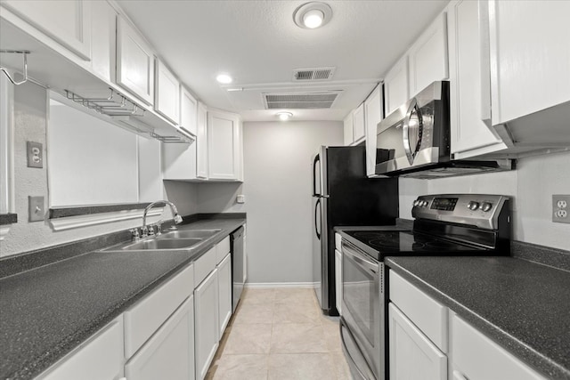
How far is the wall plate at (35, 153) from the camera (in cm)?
119.2
